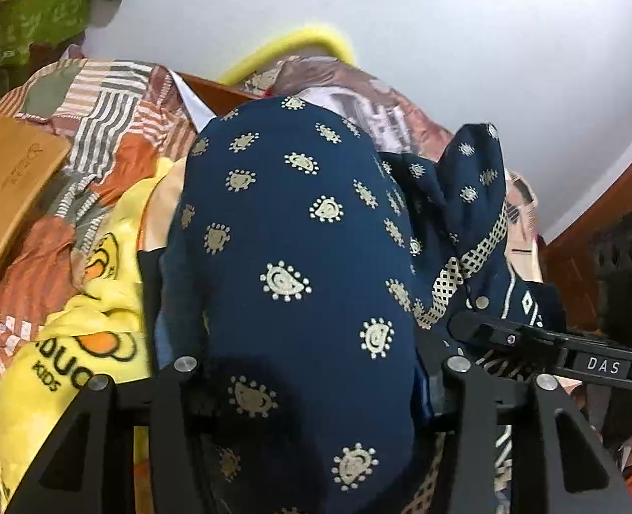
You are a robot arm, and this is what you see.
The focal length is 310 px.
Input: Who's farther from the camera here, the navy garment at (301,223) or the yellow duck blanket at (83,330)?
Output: The yellow duck blanket is the more distant one.
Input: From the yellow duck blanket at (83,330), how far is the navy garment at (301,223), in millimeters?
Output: approx 224 millimeters
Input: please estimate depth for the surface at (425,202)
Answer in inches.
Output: Approximately 7 inches.
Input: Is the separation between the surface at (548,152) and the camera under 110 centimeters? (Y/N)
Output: N
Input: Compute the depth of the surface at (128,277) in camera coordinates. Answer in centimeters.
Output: It's 28 centimeters away.
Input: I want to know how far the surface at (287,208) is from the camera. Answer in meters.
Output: Estimated at 0.10 meters.
